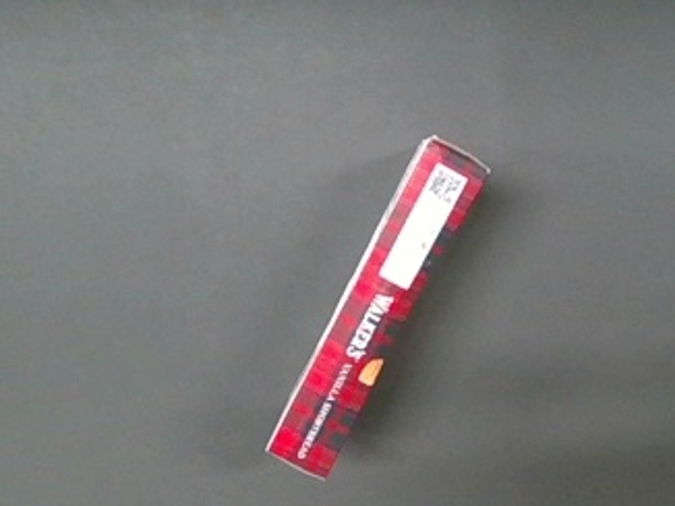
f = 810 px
Depth to the surface at (212, 353), please. Reply in plain English. Answer: I'd say 22.4 inches.
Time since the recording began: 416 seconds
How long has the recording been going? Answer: The recording has been going for 416 seconds.
Need depth of the surface at (522, 142) from the camera. Reply in plain English. Answer: I'd say 21.4 inches.
The red snack box at (377, 310) is how far from the surface at (106, 216)? Reply in plain English. Answer: Roughly 8.2 inches in a straight line.
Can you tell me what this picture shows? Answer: A narrow red tartan box of Walker's vanilla shortbread lies at an angle on a plain grey surface.
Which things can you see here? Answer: I can see a Walker's shortbread box with a white label on it, resting on a plain surface.
Could you check which is nearer to the camera, the surface at (106, 216) or the red snack box at (377, 310)? Reply in plain English. Answer: Pretty sure it's the red snack box at (377, 310).
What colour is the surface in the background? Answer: Dark grey
